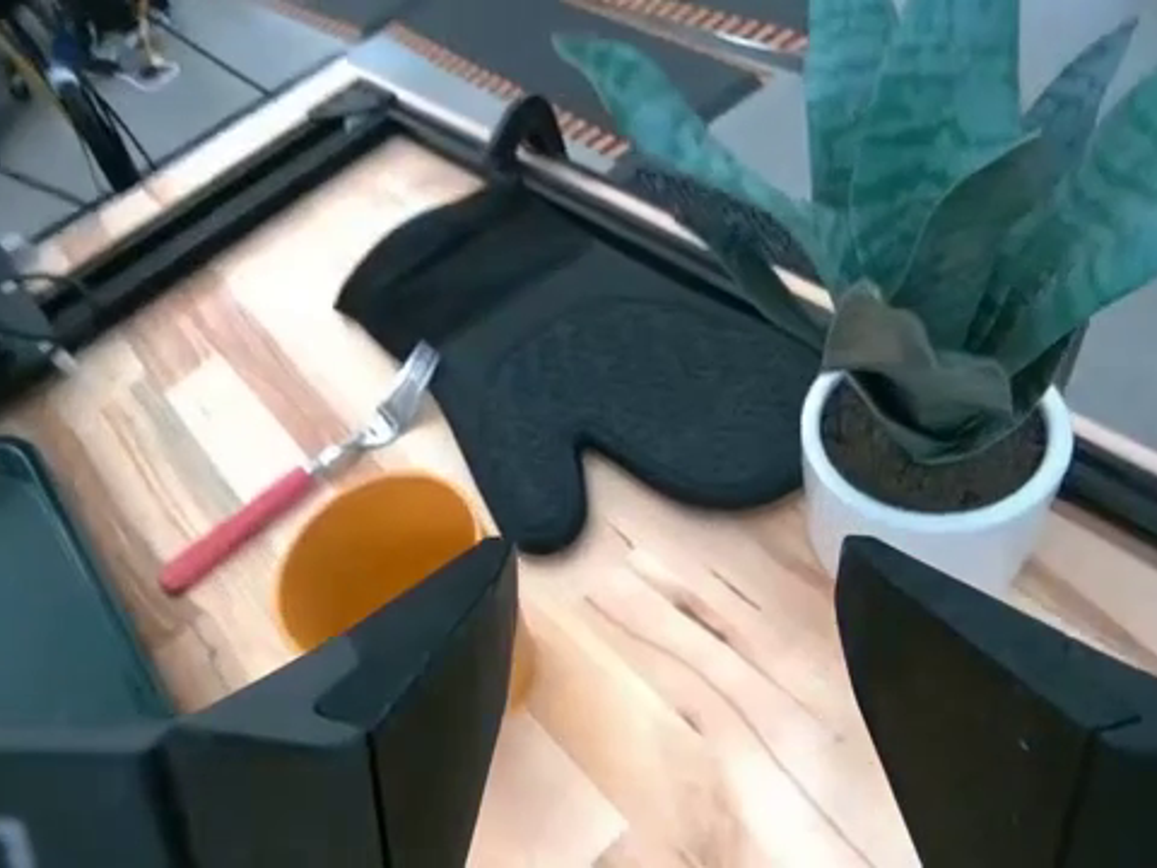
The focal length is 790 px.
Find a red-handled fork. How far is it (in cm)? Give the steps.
Pixel: (396, 411)
Edges: (176, 592), (435, 367)
Apparent span = sqrt((435 - 176)^2 + (592 - 367)^2) = 343 px
Actual span: about 18.5 cm
Distance from the camera = focal length * actual span / apparent span = 790 * 18.5 / 343 = 42.6 cm
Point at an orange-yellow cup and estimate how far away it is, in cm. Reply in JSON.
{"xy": [396, 526], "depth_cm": 31.5}
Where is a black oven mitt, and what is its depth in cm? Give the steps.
Pixel: (606, 360)
Edges: (466, 454), (703, 280)
Apparent span = sqrt((703 - 466)^2 + (454 - 280)^2) = 294 px
Actual span: about 17.0 cm
Distance from the camera = focal length * actual span / apparent span = 790 * 17.0 / 294 = 45.7 cm
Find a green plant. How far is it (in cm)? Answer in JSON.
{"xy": [991, 218], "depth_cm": 19.6}
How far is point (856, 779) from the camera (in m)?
0.30
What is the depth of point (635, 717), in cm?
32.9
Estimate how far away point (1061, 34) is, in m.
1.97
